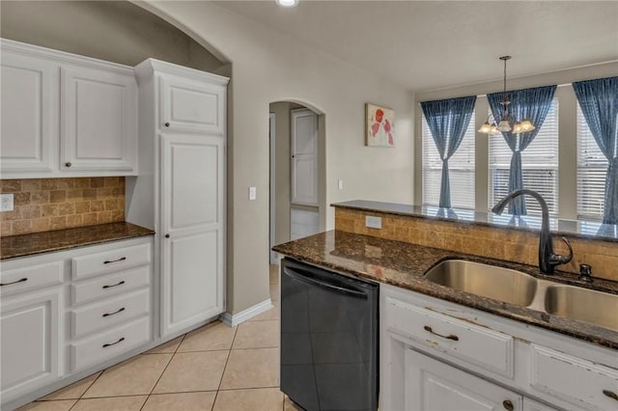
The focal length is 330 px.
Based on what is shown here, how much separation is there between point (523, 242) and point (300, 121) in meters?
3.19

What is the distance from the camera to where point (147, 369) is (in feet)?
7.54

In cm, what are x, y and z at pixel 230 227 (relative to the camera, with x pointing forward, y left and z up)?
(292, 69, -19)

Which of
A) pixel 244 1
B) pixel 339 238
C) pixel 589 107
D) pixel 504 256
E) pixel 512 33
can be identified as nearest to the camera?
pixel 504 256

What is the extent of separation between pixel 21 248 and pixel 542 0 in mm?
4092

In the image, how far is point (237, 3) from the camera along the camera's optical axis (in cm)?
267

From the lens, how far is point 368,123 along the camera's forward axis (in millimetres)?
4512

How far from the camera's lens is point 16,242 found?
2.08m

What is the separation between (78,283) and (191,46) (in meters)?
2.41

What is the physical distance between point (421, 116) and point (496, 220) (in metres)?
4.40

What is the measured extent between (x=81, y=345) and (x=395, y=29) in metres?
3.60

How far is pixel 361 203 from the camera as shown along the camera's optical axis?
2561mm

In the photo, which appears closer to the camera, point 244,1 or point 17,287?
point 17,287

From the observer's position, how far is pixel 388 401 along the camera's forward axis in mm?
1492

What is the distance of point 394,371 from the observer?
1.48 m

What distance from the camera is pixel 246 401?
2008 mm

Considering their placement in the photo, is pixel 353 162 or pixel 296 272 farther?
pixel 353 162

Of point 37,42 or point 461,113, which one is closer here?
point 37,42

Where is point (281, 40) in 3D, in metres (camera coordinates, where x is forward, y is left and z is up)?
(3.23, 0.27, 1.61)

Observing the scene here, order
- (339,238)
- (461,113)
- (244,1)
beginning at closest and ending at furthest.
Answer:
1. (339,238)
2. (244,1)
3. (461,113)

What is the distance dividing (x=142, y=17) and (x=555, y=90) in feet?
16.6

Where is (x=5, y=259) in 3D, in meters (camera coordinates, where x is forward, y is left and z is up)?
(1.79, 1.63, -0.29)

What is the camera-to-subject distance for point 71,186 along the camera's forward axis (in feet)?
8.29
